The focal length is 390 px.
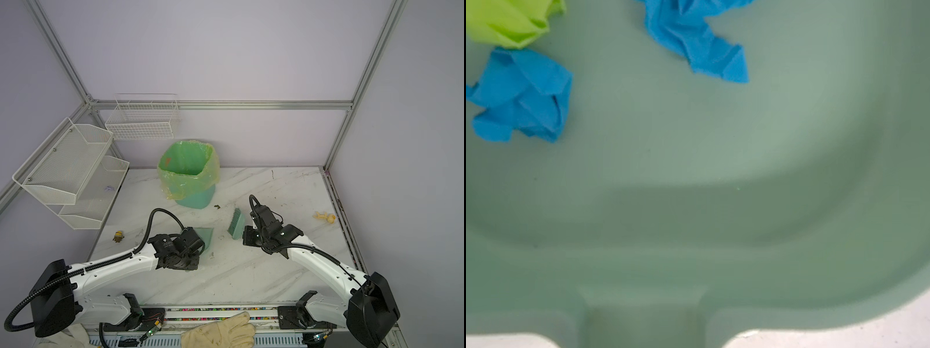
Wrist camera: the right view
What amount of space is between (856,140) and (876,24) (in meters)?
0.027

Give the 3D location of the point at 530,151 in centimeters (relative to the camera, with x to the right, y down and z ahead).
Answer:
(-4.5, -0.6, 10.1)

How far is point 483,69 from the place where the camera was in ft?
0.326

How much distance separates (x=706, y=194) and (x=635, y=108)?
29 millimetres

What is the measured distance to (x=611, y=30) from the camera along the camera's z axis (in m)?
0.105

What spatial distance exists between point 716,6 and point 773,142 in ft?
0.116

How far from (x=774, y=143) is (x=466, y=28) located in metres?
0.083

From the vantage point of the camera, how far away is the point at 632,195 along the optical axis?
0.105m

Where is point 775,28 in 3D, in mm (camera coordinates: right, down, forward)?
(19, -35, 110)

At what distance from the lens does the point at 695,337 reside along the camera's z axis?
2.87 inches

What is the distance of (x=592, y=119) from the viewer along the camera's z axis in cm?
10.4

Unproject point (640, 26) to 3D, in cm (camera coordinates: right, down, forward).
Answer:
(-1.6, -3.6, 10.6)

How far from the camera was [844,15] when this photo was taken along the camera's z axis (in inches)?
4.35

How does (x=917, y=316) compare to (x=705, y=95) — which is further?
(x=917, y=316)

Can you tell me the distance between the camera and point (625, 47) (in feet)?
0.345

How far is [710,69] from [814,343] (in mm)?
113

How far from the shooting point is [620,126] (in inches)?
4.13

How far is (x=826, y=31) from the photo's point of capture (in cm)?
11.1
